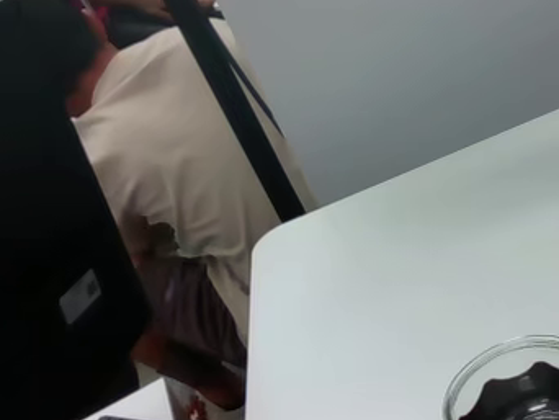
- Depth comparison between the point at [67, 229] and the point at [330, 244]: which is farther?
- the point at [67, 229]
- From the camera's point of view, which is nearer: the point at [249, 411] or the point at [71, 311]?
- the point at [249, 411]
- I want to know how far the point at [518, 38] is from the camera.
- around 86 cm
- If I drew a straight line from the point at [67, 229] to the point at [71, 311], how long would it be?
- around 7 cm
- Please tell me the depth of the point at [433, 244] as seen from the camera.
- around 68 cm
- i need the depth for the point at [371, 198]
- around 78 cm
